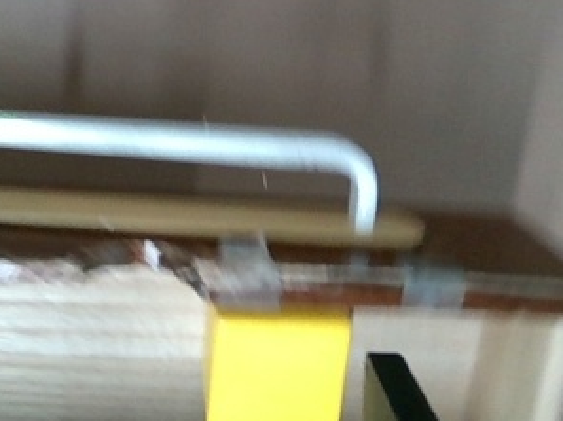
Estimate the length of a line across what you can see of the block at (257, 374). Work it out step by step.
Real size ≈ 5.5 cm
Edges: (205, 372), (345, 378)
Apparent size = sqrt((345 - 205)^2 + (378 - 372)^2) = 140 px
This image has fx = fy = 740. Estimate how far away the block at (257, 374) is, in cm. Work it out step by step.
Distance = focal length * real size / apparent size = 740 * 5.5 / 140 = 29.1 cm
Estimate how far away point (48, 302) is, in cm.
31.8
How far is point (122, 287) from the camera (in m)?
0.318
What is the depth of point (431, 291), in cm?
25.8
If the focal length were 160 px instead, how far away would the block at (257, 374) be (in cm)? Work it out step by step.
Distance = focal length * real size / apparent size = 160 * 5.5 / 140 = 6.3 cm
